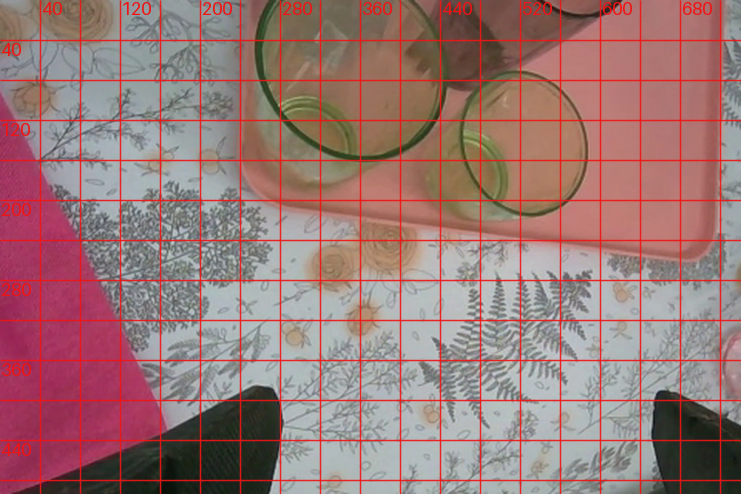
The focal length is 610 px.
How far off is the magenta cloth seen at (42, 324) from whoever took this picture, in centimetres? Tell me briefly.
It's about 31.4 centimetres away.
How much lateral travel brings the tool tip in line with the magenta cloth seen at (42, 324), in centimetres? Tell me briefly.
22.1 centimetres to the left, roughly.
